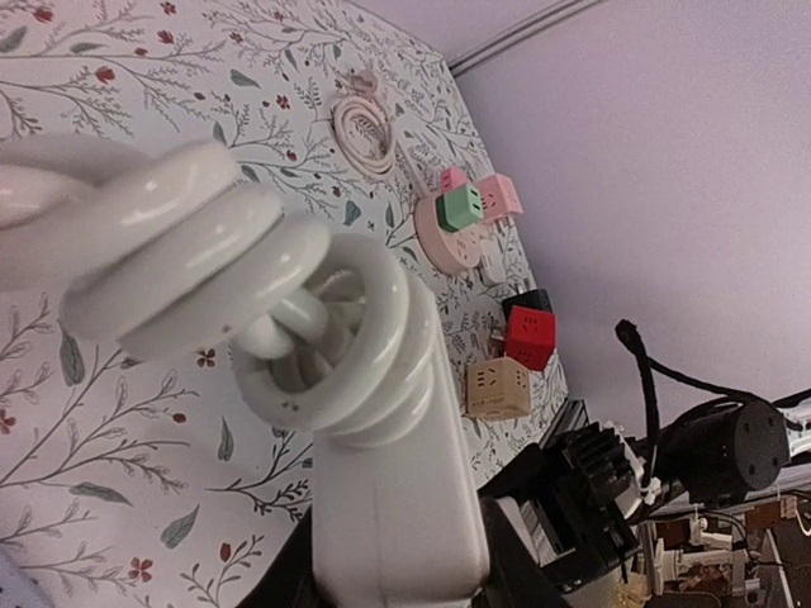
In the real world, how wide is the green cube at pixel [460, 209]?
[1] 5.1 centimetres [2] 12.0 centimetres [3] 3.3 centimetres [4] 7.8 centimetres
1
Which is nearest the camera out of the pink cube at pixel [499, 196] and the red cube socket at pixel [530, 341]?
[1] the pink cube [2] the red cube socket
2
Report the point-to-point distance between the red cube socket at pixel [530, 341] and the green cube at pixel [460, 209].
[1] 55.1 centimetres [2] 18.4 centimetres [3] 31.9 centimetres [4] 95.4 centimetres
2
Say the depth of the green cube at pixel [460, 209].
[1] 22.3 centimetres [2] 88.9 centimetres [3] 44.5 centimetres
3
